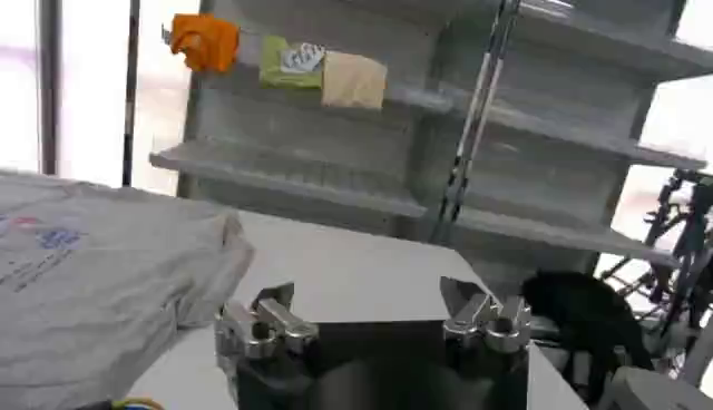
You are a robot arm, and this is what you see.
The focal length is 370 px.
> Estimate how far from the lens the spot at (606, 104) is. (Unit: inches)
62.0
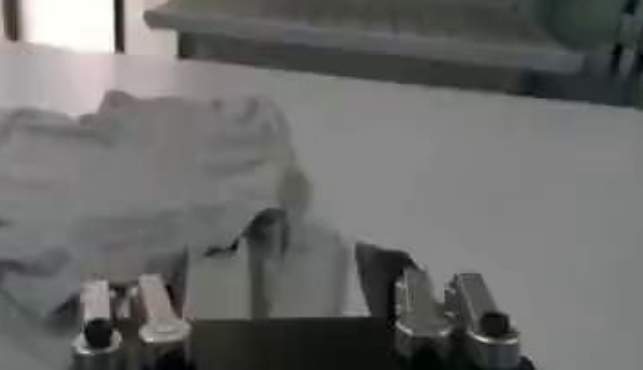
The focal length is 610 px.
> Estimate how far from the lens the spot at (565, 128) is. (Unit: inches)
25.8
